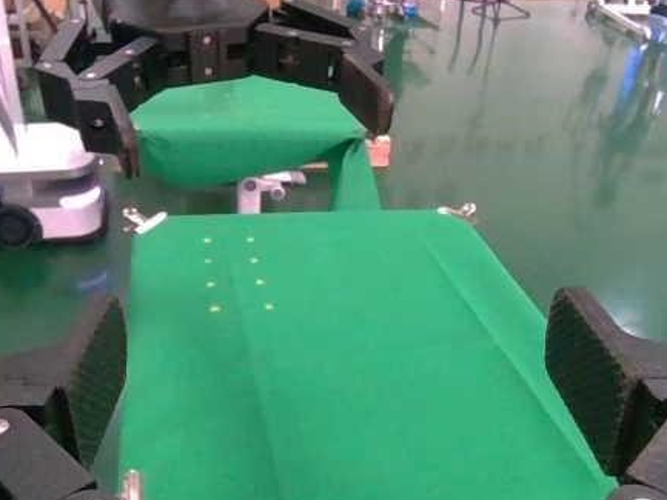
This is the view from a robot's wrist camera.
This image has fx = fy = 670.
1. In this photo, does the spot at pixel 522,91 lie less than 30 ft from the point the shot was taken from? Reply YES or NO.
YES
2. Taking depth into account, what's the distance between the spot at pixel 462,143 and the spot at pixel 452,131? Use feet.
Estimated: 0.4 ft.
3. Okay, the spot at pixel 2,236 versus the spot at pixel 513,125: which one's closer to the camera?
The spot at pixel 2,236 is closer to the camera.
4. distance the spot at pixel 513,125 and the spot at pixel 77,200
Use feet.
Around 6.5 ft, point to point.
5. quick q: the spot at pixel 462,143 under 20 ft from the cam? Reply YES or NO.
YES
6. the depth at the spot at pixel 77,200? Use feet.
It's about 6.6 ft away.
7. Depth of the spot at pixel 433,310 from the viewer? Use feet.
The depth is 2.9 ft.
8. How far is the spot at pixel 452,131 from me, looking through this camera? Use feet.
The depth is 9.9 ft.
